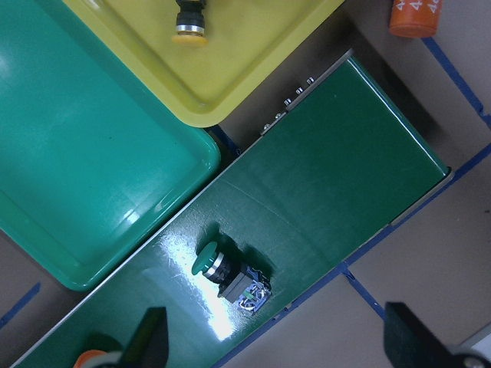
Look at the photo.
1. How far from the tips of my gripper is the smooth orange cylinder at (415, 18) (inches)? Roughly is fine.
Around 12 in.
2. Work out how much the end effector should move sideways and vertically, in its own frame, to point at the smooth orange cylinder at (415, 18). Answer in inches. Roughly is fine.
6 in to the right, 7 in up.
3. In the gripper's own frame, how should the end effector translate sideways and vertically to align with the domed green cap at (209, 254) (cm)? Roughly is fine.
5 cm to the left, 3 cm down.
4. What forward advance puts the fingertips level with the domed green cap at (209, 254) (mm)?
Around 174 mm.
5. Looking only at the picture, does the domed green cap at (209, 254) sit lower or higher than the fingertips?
Higher.
